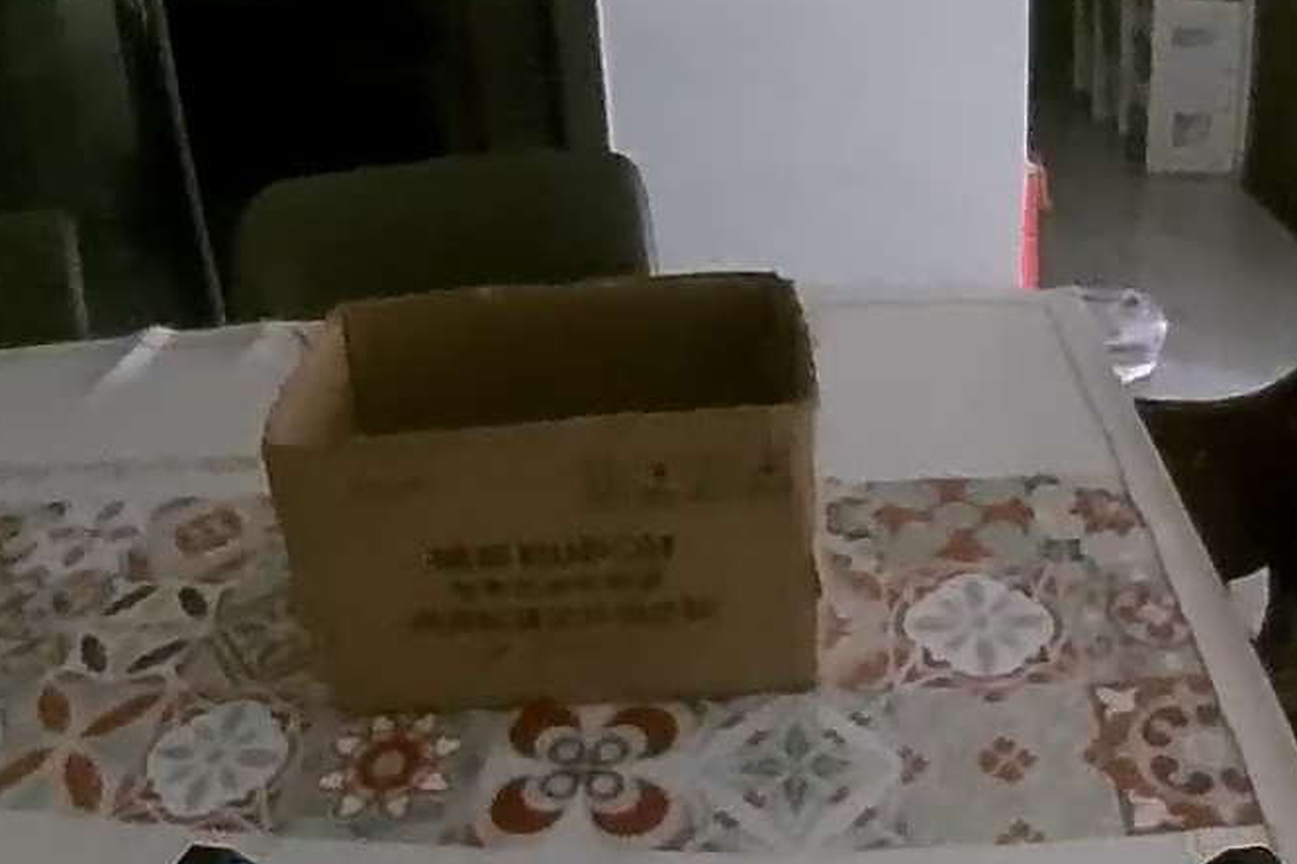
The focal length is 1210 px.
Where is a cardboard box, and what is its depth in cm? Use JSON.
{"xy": [565, 490], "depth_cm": 48.0}
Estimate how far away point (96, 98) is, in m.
1.728
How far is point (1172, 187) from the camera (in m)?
3.508
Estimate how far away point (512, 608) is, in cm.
51.2
